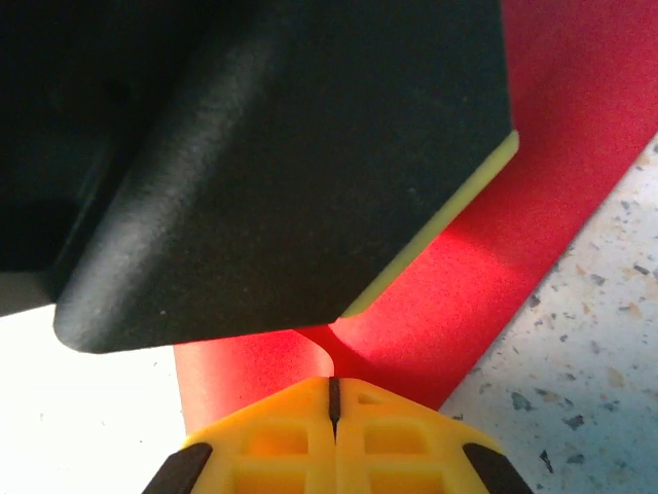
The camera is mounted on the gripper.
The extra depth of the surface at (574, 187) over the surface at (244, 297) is 1.1 inches.
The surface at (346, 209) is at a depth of 1.8 inches.
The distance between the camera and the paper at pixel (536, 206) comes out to 3.1 inches.
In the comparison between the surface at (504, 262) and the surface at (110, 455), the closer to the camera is the surface at (504, 262).
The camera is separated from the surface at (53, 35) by 1.2 inches.
